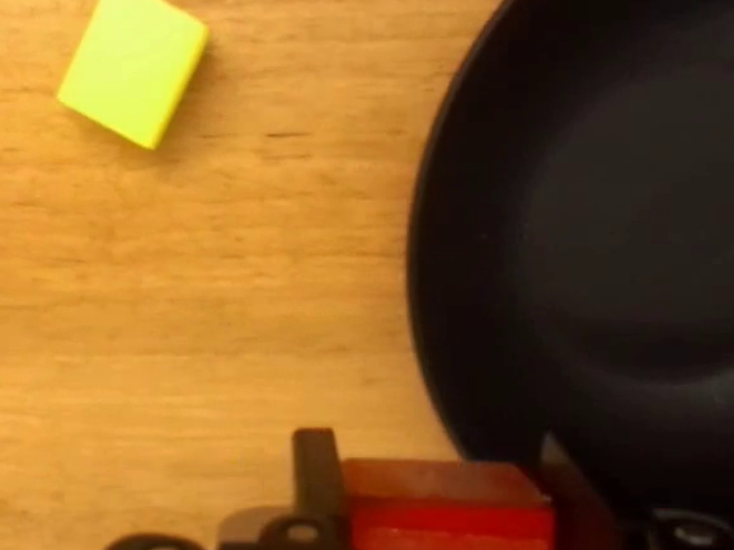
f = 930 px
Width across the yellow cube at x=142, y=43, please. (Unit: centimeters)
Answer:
Roughly 2.8 centimeters
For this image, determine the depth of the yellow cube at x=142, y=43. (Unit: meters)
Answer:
Roughly 0.235 meters
